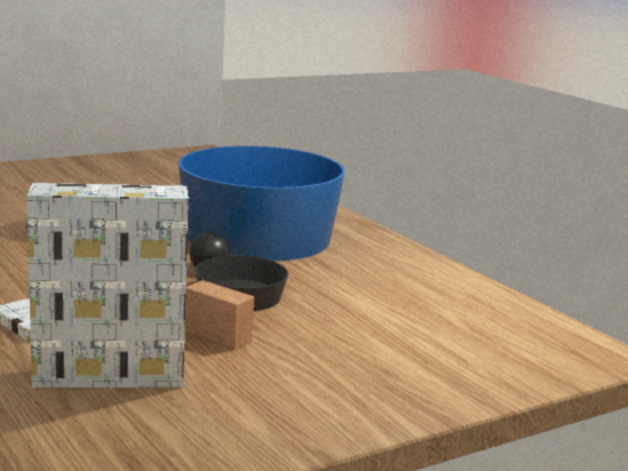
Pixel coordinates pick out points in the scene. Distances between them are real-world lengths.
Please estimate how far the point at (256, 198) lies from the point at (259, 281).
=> 10.1 cm
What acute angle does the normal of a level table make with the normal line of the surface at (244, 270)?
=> 76 deg
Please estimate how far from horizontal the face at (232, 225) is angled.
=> 82 deg
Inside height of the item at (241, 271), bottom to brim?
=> 2.6 cm
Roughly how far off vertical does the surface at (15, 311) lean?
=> 90 deg
